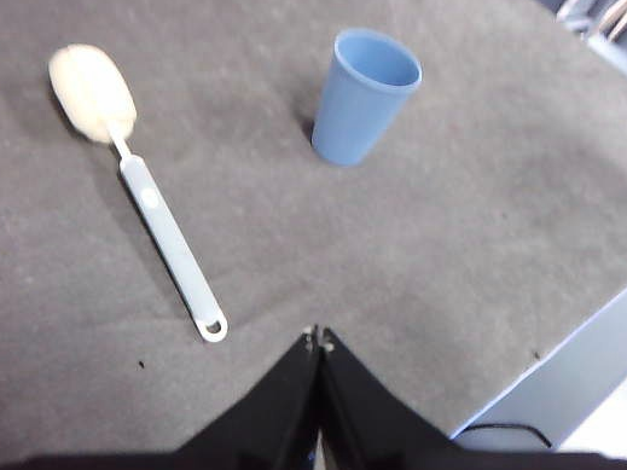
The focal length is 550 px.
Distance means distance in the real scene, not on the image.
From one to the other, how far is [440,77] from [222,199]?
0.384 meters

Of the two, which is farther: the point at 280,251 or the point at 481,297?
the point at 481,297

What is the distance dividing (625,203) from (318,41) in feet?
1.373

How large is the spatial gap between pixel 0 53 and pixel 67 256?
0.752 feet

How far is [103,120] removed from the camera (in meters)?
0.444

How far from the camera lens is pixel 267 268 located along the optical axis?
43.4 cm

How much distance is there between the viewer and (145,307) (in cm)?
38.2

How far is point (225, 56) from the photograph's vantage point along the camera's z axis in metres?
0.594

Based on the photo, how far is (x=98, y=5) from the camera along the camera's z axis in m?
0.577

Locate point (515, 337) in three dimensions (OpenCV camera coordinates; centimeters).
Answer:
(17.3, 8.8, 47.1)

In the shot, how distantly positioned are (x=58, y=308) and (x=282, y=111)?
0.980 feet

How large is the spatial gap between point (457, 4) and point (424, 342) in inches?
25.14

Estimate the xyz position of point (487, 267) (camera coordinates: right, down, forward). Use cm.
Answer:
(16.3, 3.1, 51.3)

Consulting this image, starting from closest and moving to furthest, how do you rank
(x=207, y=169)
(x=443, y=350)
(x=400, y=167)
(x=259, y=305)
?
1. (x=259, y=305)
2. (x=443, y=350)
3. (x=207, y=169)
4. (x=400, y=167)

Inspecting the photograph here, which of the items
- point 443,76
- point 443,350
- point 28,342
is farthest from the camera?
point 443,76

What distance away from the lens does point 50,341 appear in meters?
0.347

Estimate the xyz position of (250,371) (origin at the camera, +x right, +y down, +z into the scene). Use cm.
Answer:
(-4.3, 9.3, 37.5)

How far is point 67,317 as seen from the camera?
36.0cm

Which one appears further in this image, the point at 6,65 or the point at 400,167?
the point at 400,167

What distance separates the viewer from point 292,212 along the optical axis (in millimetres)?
480

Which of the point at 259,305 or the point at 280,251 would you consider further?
the point at 280,251

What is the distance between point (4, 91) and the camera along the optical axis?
0.465m

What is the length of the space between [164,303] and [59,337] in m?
0.069
